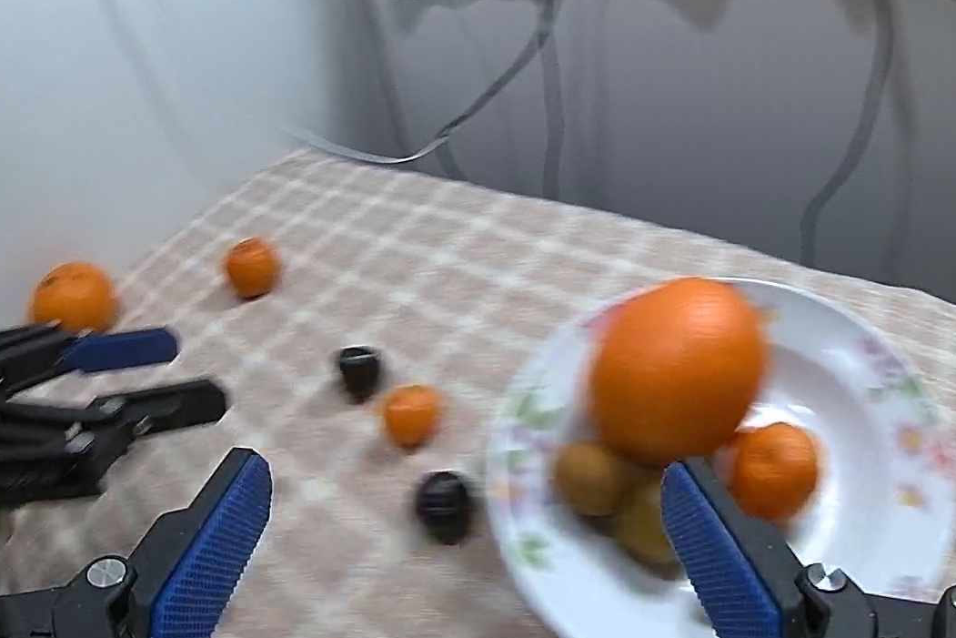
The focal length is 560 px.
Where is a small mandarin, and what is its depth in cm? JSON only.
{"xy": [412, 415], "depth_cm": 23.8}
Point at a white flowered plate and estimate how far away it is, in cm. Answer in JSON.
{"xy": [885, 491], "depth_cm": 15.7}
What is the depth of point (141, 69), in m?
0.386
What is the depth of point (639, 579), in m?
0.171
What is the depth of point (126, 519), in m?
0.233
